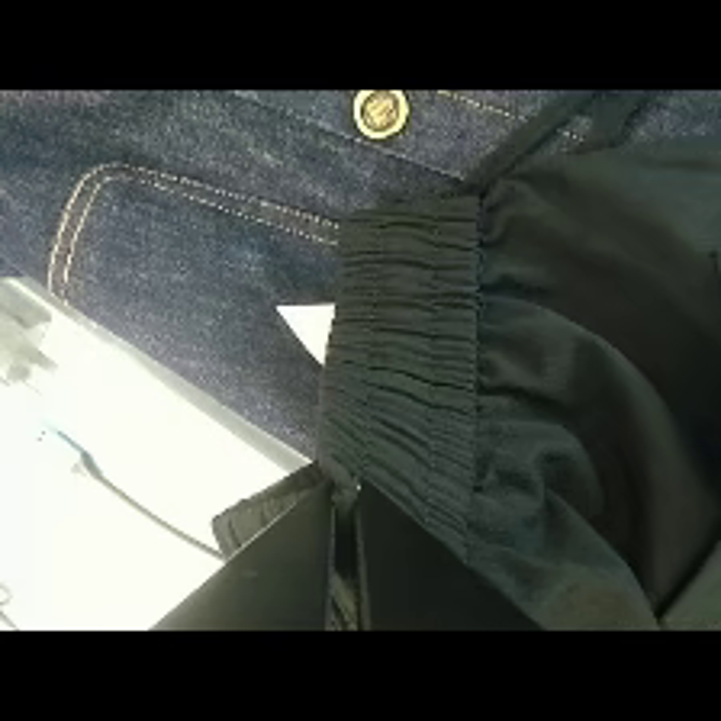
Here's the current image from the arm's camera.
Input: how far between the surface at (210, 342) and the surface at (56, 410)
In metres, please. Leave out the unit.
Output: 0.127
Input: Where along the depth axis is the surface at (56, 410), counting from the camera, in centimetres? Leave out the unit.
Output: 37.4
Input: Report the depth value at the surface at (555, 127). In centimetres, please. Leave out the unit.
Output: 26.5
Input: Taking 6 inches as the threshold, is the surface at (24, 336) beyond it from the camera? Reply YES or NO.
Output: YES
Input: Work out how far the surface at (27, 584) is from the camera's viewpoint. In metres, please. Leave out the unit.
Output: 0.407
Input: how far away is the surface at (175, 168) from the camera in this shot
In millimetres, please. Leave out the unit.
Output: 294
